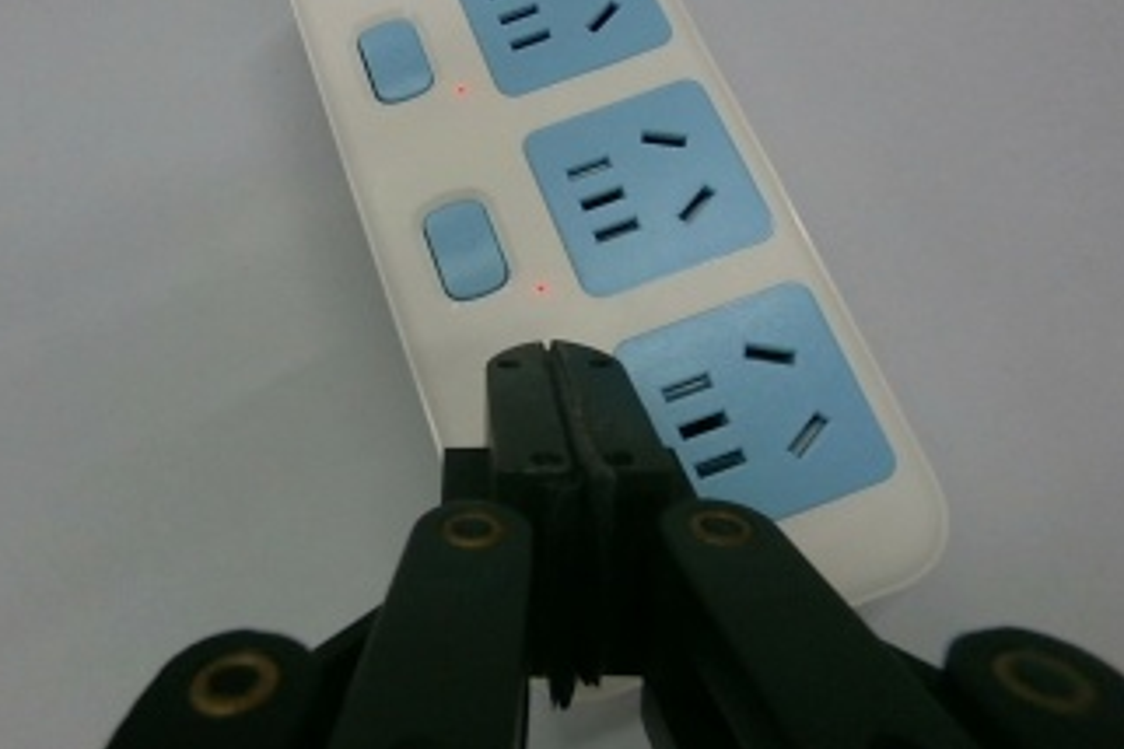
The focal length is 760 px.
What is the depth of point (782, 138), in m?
0.166
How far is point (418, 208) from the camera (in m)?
0.135
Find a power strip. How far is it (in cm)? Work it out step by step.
Position in the image: (576, 211)
Edges: (409, 355), (768, 165)
Apparent size = sqrt((768 - 409)^2 + (355 - 165)^2) = 406 px
True size: about 7.0 cm
Depth = focal length * true size / apparent size = 760 * 7.0 / 406 = 13.1 cm
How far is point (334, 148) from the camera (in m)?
0.175
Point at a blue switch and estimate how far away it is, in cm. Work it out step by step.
Position in the image: (456, 222)
Edges: (434, 261), (496, 238)
Apparent size = sqrt((496 - 434)^2 + (261 - 238)^2) = 66 px
True size: about 1.1 cm
Depth = focal length * true size / apparent size = 760 * 1.1 / 66 = 12.7 cm
